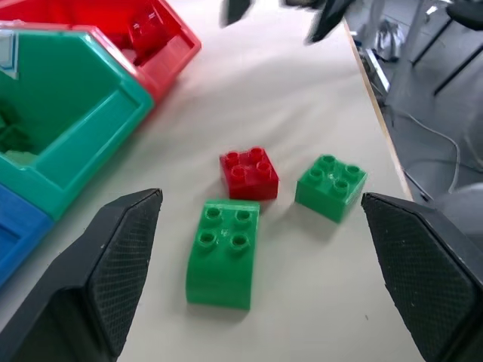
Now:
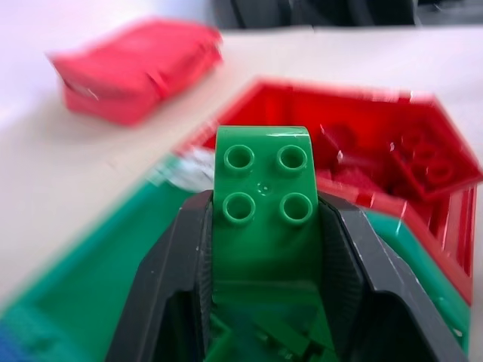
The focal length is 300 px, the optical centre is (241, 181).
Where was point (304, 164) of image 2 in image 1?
moved
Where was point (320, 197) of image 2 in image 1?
on the gripper
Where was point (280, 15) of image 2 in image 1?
out of view
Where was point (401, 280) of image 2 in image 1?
on the gripper
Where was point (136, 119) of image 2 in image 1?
out of view
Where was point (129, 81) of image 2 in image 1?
out of view
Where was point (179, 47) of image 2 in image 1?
out of view
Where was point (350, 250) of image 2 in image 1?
on the gripper
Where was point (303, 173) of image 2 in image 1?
moved
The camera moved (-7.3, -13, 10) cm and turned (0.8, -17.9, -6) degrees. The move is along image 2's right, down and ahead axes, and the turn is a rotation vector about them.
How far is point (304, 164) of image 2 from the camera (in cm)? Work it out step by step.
Match in image 1: it moved, so can't triangulate
Depth ≈ 9.1 cm
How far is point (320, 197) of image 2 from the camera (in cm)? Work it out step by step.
Match in image 1: it moves with the camera, so can't triangulate
Depth ≈ 9.1 cm
